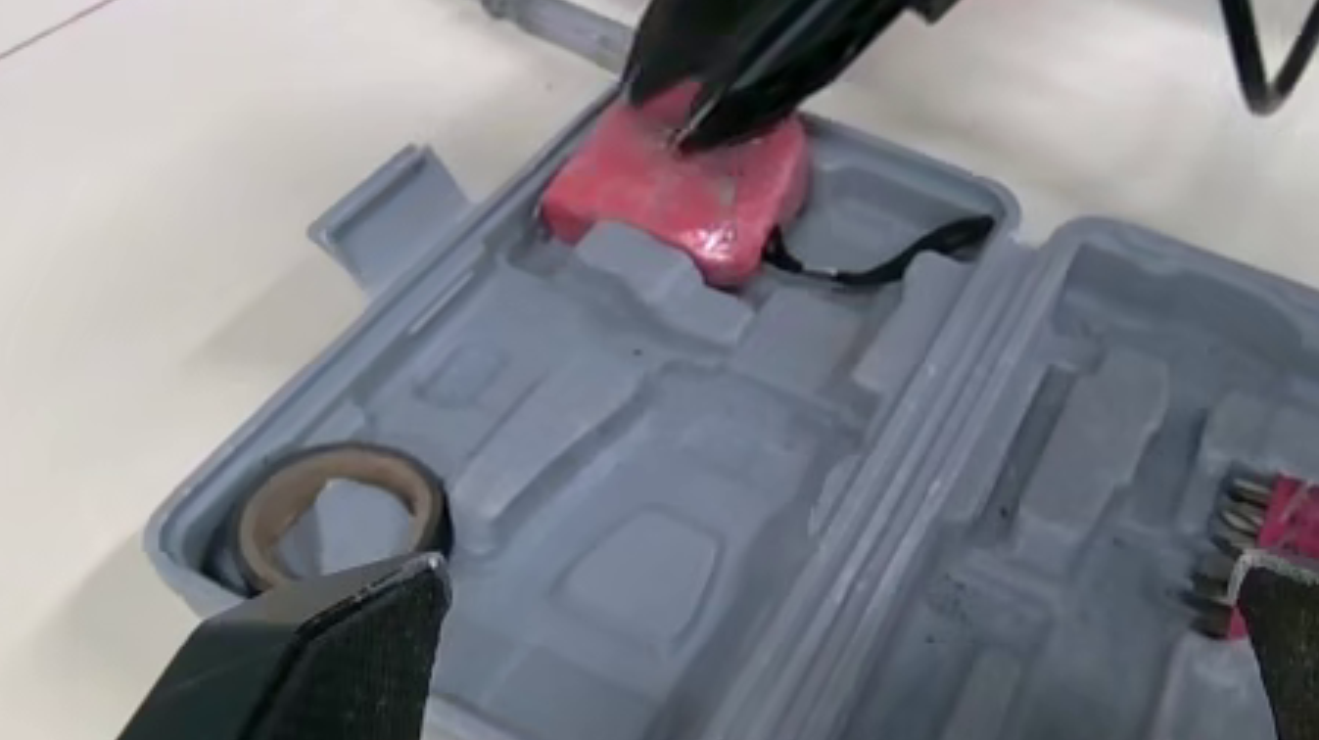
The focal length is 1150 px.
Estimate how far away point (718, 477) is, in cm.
25.1
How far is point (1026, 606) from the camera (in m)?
0.231
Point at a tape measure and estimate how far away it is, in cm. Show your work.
Pixel: (683, 195)
Opposite edges: (581, 149), (797, 214)
Apparent size = √((797 - 581)² + (214 - 149)²) = 226 px
Actual size ≈ 6.0 cm
Depth = focal length × actual size / apparent size = 1150 × 6.0 / 226 = 30.5 cm
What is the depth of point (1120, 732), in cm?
21.5
